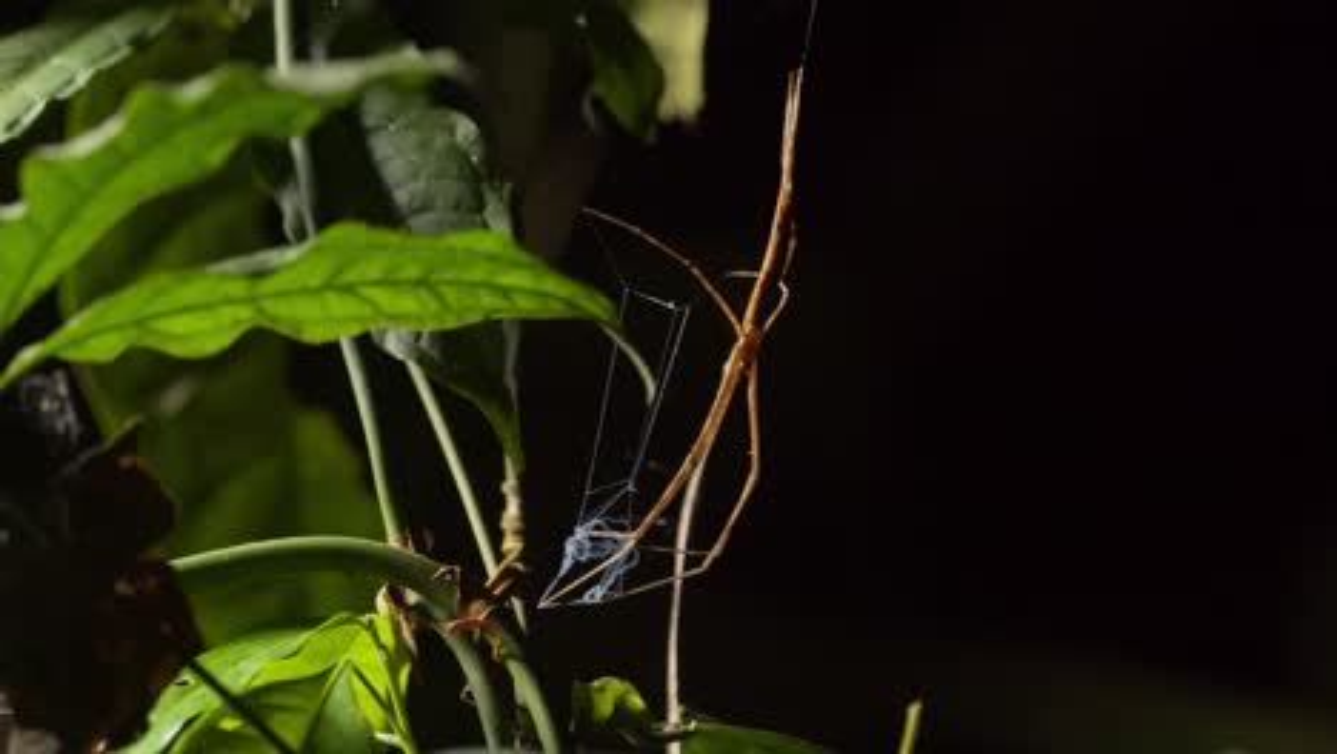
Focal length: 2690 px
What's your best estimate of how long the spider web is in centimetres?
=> 4.6 centimetres
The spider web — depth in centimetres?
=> 39.8 centimetres
